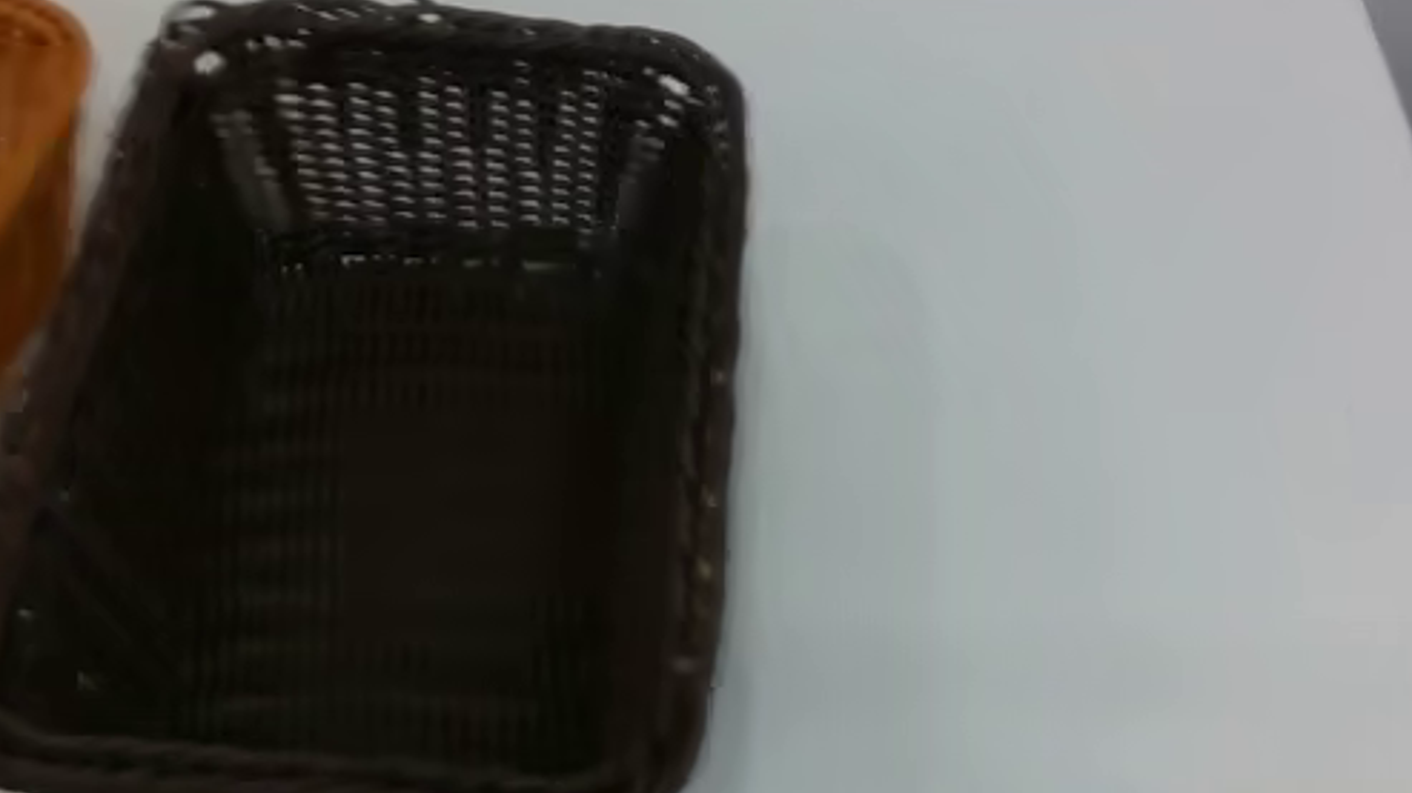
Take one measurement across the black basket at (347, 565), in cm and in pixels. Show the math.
Real size ≈ 19.3 cm
Opposite edges: (25, 402), (725, 482)
Size in pixels = √((725 − 25)² + (482 − 402)²) = 705 px
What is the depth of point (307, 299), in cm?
62.5
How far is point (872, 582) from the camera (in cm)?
56.4
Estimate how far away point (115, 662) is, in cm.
50.0
